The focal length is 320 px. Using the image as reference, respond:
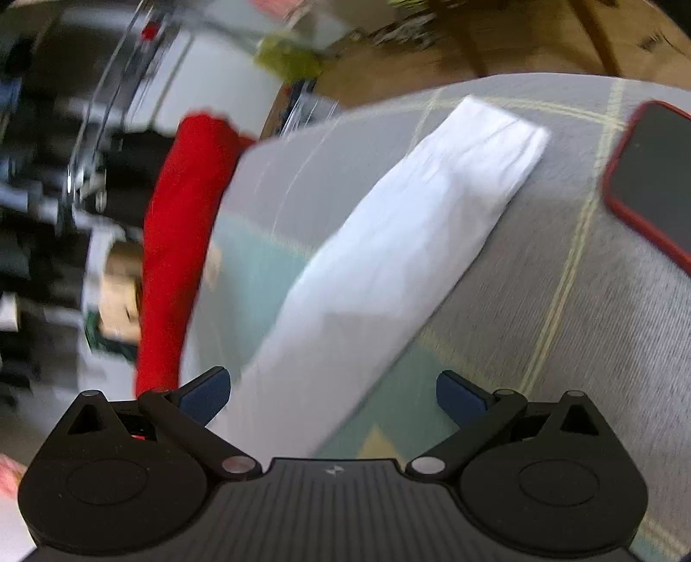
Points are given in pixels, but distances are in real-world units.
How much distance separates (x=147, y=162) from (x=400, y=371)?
1.806 meters

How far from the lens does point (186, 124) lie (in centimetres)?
54.2

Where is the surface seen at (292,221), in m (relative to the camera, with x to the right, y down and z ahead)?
(-0.042, -0.078, 0.321)

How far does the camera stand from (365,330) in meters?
0.195

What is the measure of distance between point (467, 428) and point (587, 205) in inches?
4.68

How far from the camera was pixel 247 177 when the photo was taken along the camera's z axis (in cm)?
51.5

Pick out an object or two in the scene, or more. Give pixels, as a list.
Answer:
- red-cased phone [652,182]

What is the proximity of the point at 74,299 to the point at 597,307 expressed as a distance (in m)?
2.810

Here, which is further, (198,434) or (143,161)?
(143,161)

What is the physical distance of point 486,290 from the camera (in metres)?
0.146

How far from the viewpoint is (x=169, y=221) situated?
59.5 cm

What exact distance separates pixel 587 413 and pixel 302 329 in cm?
20.8

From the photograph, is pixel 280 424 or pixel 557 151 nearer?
pixel 557 151

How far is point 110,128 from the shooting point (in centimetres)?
153.6

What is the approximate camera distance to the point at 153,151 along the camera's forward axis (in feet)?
4.863

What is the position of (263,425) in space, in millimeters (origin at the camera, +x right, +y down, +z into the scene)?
(-64, 116, 275)

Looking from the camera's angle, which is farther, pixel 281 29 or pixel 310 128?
pixel 281 29

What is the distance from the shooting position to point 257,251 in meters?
0.379
